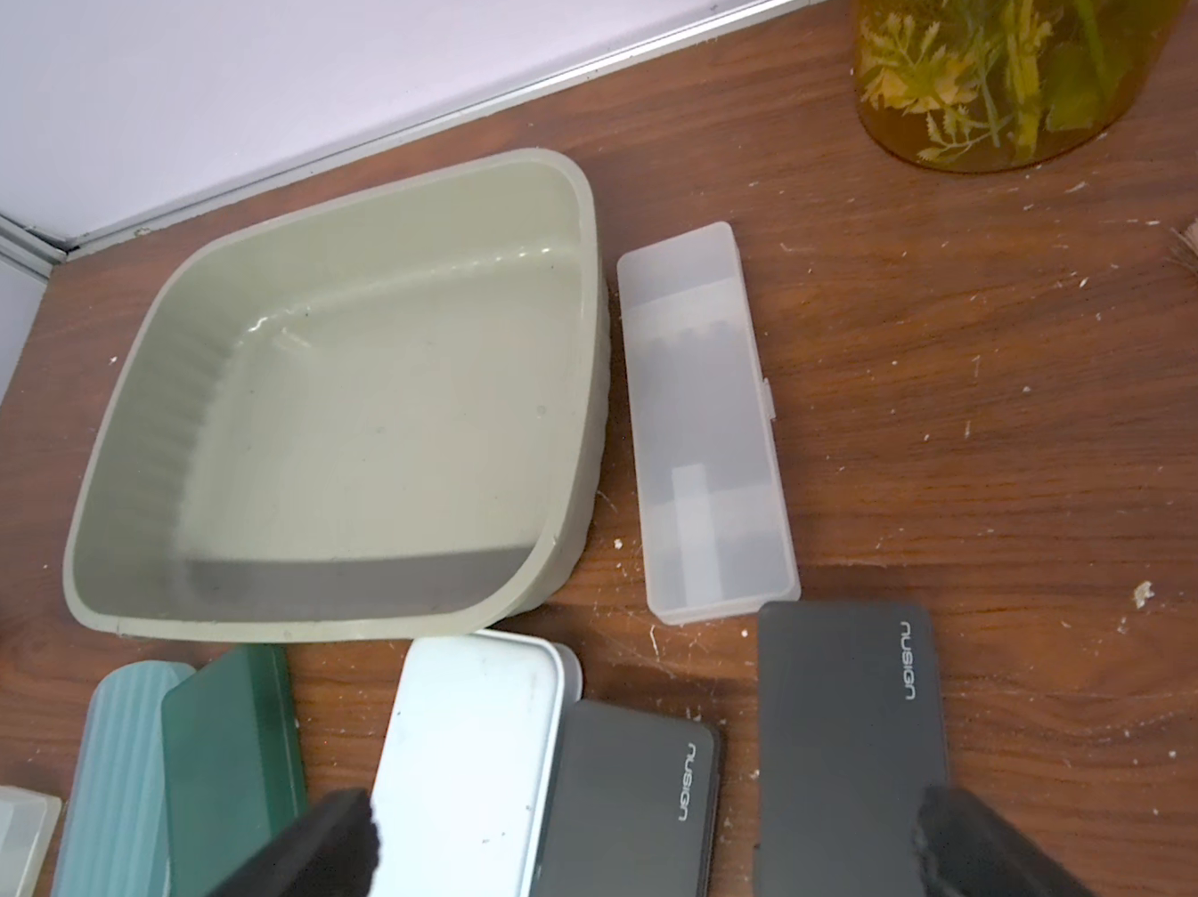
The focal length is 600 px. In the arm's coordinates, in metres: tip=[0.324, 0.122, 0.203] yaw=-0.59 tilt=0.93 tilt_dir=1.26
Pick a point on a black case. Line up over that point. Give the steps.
Black case: pixel (627, 866)
Where the gripper would land: (763, 795)
Gap right in the picture ≈ -0.057 m
Gap up in the picture ≈ -0.025 m
Picture right, in the arm's axes = (cos(yaw), sin(yaw)) = (cos(-0.59), sin(-0.59)) = (0.831, -0.556)
Picture up, in the arm's axes = (-sin(yaw), cos(yaw)) = (0.556, 0.831)
Move = gap right × picture right + gap up × picture up = -0.057 × (0.831, -0.556) + (-0.025) × (0.556, 0.831) = (-0.061, 0.011) m
Goal = tip + move = (0.324, 0.122) + (-0.061, 0.011) = (0.263, 0.133) m
Length of the move = √((-0.061)² + 0.011²) = 0.062 m
Already lined up (within 0.02 m)? 0.062 ≥ 0.02, so no
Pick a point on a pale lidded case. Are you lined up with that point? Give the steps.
Pale lidded case: pixel (469, 801)
Where the gripper would land: (763, 795)
Gap right in the picture ≈ -0.129 m
Gap up in the picture ≈ -0.005 m
Picture right, in the arm's axes = (cos(yaw), sin(yaw)) = (cos(-0.59), sin(-0.59)) = (0.831, -0.556)
Picture up, in the arm's axes = (-sin(yaw), cos(yaw)) = (0.556, 0.831)
Move = gap right × picture right + gap up × picture up = -0.129 × (0.831, -0.556) + (-0.005) × (0.556, 0.831) = (-0.110, 0.068) m
Goal = tip + move = (0.324, 0.122) + (-0.110, 0.068) = (0.214, 0.190) m
Length of the move = √((-0.110)² + 0.068²) = 0.129 m
Lined up (within 0.02 m)? 0.129 ≥ 0.02, so no
